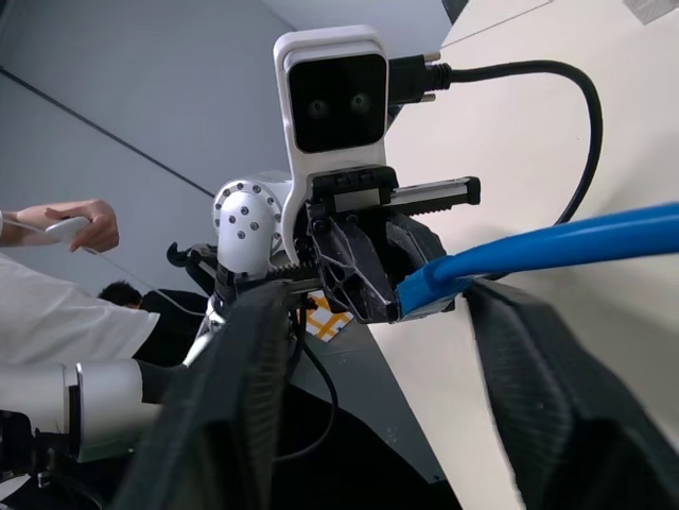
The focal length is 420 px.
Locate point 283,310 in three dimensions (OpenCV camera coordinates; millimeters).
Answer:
(-10, 11, 85)

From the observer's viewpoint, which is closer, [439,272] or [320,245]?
[439,272]

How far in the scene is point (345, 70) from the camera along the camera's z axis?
164 mm

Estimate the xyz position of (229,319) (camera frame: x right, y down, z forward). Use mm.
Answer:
(-20, 12, 79)

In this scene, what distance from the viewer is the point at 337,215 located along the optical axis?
178 mm

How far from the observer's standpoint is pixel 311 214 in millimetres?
177

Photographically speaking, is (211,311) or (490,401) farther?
(211,311)

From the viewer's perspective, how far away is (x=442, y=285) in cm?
8.6

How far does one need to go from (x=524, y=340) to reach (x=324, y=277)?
108 mm

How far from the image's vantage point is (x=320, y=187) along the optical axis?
0.175 meters

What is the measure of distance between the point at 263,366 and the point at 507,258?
0.044m

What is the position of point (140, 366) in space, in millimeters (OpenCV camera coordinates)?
(-155, 89, 334)

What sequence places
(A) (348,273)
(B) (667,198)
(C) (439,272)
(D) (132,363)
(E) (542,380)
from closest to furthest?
1. (E) (542,380)
2. (C) (439,272)
3. (A) (348,273)
4. (B) (667,198)
5. (D) (132,363)

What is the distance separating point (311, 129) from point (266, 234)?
5.62 inches

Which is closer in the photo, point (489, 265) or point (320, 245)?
point (489, 265)

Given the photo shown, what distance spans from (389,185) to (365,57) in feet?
0.174

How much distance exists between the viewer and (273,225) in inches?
12.11

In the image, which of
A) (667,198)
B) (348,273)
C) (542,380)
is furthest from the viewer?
(667,198)

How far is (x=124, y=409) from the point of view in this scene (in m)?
0.308

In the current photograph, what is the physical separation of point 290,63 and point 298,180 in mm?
51

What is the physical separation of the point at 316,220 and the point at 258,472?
0.119m

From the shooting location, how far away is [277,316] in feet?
0.268

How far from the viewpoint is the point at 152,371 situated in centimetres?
33.5
